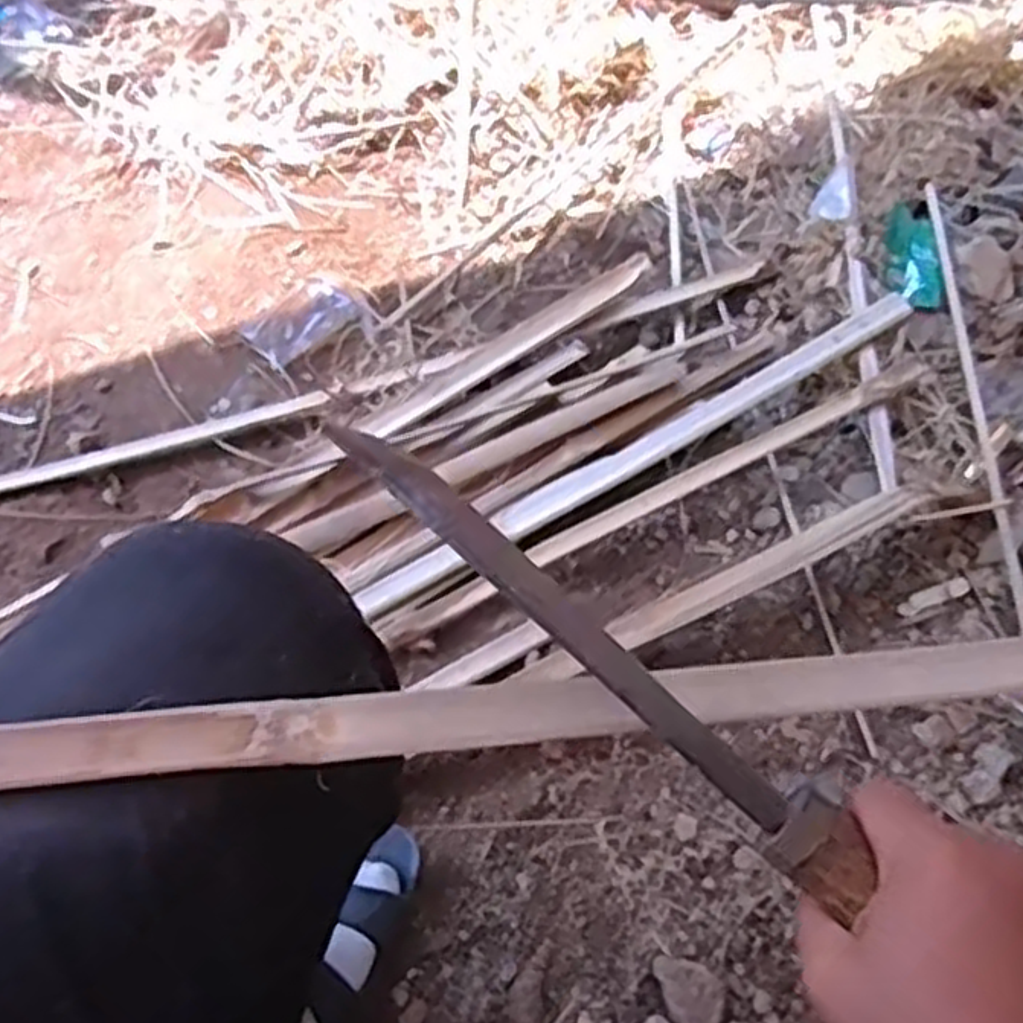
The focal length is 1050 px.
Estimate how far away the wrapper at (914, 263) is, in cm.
102.5
